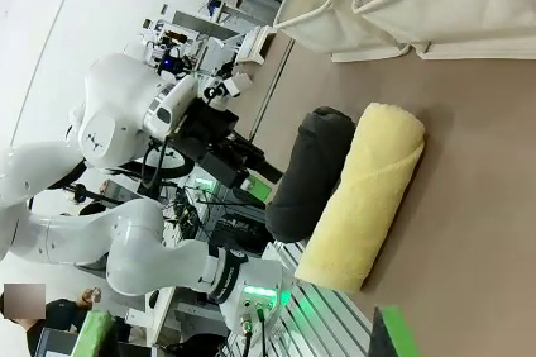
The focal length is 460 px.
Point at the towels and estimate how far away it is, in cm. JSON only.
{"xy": [365, 210], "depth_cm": 48.5}
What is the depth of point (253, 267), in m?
1.03
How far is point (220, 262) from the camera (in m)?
1.02
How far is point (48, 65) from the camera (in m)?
4.12
